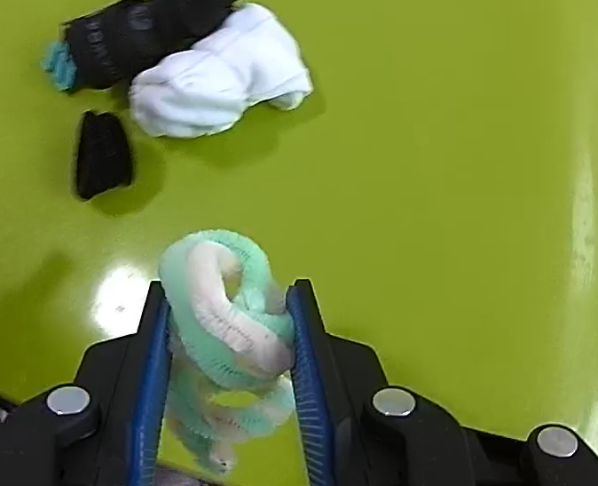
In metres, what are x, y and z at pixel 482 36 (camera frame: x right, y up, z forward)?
(0.092, 0.096, 0.242)

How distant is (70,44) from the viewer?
0.207 metres

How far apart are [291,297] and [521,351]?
129 mm

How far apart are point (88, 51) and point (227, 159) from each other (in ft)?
0.249

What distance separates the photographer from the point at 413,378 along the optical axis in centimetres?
20.0

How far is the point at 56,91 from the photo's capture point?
242mm

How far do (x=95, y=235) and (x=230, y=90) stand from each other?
0.278 ft

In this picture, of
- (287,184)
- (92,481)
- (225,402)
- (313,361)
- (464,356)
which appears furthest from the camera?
(287,184)

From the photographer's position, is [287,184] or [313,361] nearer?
[313,361]

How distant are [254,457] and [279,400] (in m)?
0.085

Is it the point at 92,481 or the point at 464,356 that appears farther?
the point at 464,356

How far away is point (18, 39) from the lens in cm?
25.4

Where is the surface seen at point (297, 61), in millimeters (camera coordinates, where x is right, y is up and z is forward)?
(0, 73, 214)

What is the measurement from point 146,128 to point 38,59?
0.094m

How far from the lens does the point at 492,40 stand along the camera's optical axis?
0.242 m

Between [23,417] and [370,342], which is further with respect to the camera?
[370,342]

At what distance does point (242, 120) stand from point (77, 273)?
3.82 inches

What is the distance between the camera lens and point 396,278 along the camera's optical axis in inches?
8.33

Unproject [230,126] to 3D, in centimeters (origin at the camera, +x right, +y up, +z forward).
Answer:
(-2.7, 4.7, 21.5)

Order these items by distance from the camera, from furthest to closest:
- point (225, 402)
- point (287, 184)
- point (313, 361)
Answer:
point (287, 184) → point (225, 402) → point (313, 361)

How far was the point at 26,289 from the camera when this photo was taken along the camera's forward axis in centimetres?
21.5

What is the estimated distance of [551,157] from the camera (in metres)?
0.225

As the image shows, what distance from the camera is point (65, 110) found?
0.239m
